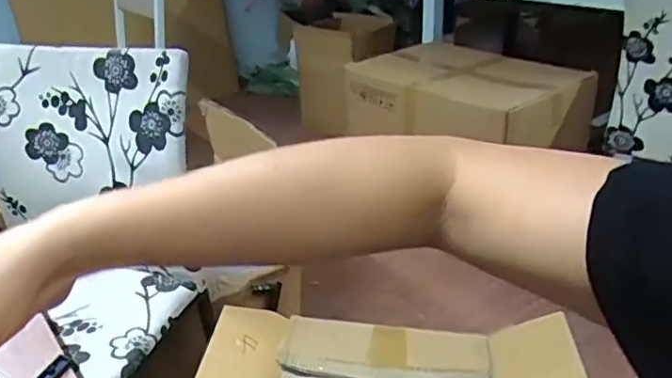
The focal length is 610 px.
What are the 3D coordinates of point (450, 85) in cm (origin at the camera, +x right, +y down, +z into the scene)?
(31.5, -29.2, 174.6)

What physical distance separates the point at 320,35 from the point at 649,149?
54.88 inches

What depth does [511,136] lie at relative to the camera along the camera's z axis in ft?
5.660

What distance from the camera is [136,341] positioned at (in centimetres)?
88.6

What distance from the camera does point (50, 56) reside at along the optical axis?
98.7 centimetres

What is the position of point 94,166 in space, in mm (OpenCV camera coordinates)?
(-417, -38, 1011)

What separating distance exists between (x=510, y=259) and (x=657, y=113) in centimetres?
120.7

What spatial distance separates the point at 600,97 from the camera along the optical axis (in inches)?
85.36

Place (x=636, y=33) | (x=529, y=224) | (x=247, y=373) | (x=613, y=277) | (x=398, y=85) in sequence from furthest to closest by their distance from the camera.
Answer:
(x=398, y=85)
(x=636, y=33)
(x=247, y=373)
(x=529, y=224)
(x=613, y=277)

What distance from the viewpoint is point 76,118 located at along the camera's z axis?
1005 mm

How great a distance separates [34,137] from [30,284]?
0.861 metres

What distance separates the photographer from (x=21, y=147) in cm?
103.1

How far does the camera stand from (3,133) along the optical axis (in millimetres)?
1031

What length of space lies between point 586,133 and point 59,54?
2065 mm

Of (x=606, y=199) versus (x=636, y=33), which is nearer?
(x=606, y=199)

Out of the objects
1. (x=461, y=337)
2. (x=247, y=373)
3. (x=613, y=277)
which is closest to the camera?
(x=613, y=277)

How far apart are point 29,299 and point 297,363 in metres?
0.747

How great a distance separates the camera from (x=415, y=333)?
1.033 meters

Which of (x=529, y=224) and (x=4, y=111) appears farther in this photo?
(x=4, y=111)

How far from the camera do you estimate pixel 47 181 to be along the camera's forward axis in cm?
103.1

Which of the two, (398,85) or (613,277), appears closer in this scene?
(613,277)

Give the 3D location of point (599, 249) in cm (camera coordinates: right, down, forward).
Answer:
(10.7, 2.5, 26.3)

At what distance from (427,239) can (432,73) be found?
4.962 ft
